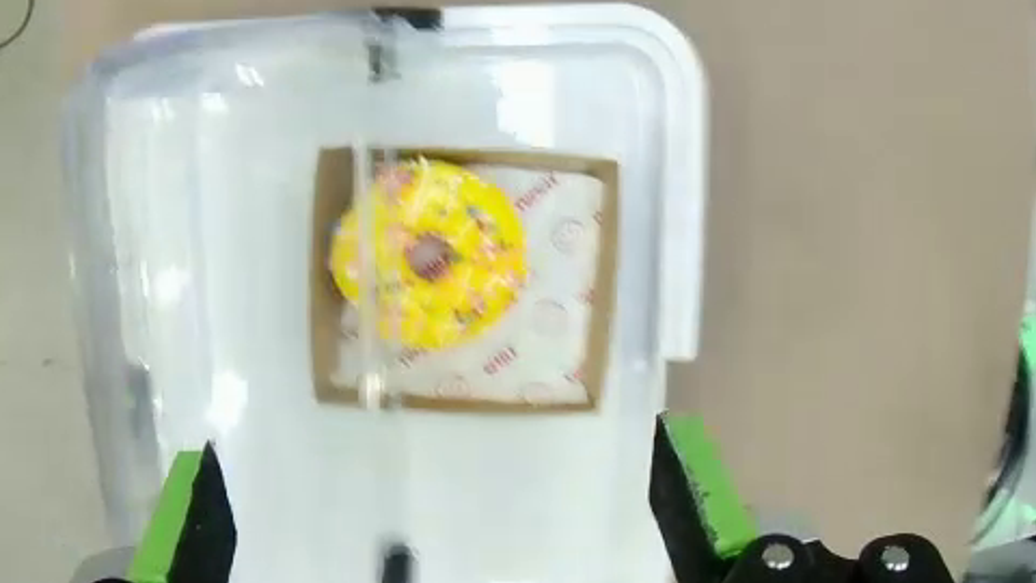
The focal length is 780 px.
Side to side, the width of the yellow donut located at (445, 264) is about 8.4 cm.
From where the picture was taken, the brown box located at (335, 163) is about 37.1 cm away.
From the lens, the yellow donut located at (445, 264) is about 37.0 cm away.
